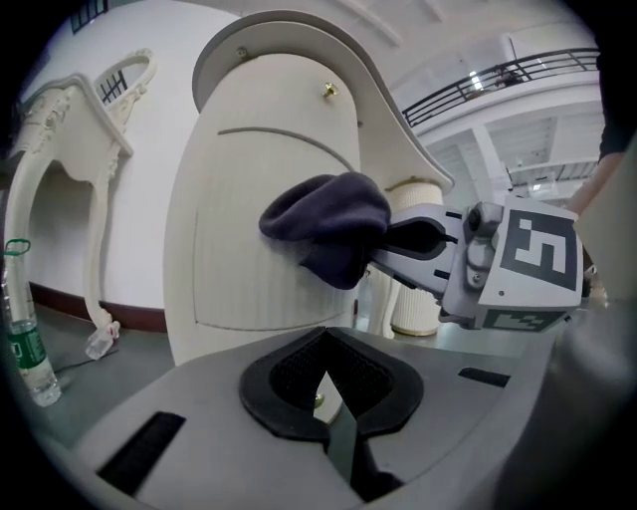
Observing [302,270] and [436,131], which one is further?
[436,131]

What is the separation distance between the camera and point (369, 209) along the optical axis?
0.135 metres

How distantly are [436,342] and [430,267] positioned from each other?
666 mm

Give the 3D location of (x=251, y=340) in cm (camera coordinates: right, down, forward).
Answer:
(-7.6, 9.2, 13.9)

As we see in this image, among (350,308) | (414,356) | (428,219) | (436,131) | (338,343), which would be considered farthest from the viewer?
(436,131)

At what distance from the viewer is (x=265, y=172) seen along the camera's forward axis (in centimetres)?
14.5

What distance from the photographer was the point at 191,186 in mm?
137

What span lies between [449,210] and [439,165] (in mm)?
619

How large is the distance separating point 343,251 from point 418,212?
0.307 ft

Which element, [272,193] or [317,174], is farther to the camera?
[317,174]

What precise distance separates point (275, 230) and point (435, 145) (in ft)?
11.105

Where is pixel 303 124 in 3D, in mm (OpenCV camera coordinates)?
(-25, -164, 156)

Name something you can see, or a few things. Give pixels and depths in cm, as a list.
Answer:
- cloth (327, 224): 12.8 cm

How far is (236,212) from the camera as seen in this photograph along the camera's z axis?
13.8cm

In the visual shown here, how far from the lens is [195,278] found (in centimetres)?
13.1

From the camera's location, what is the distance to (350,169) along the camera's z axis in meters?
0.221

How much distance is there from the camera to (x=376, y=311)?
42.1cm

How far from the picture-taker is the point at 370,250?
154mm
